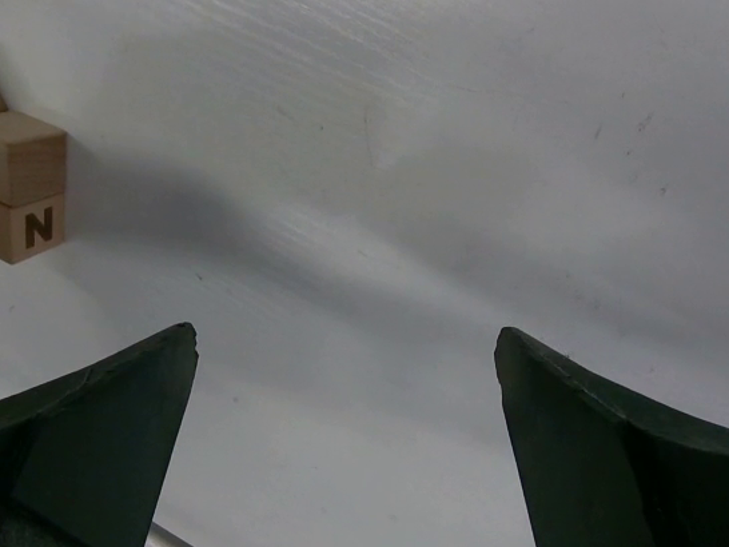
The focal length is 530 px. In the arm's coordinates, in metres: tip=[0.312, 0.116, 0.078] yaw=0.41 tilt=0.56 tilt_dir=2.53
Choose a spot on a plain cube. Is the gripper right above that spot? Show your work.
Plain cube: pixel (12, 158)
Spot straight below the gripper: (405, 255)
Gap right in the picture ≈ -0.159 m
Gap up in the picture ≈ 0.036 m
Picture right, in the arm's axes = (cos(yaw), sin(yaw)) = (cos(0.41), sin(0.41)) = (0.917, 0.399)
Picture up, in the arm's axes = (-sin(yaw), cos(yaw)) = (-0.399, 0.917)
Move = gap right · picture right + gap up · picture up = -0.159 · (0.917, 0.399) + 0.036 · (-0.399, 0.917) = (-0.160, -0.030) m
New position = tip + move = (0.312, 0.116) + (-0.160, -0.030) = (0.152, 0.086) m
Length of the move = √((-0.160)² + (-0.030)²) = 0.163 m
Lined up (within 0.02 m)? 0.163 ≥ 0.02, so no
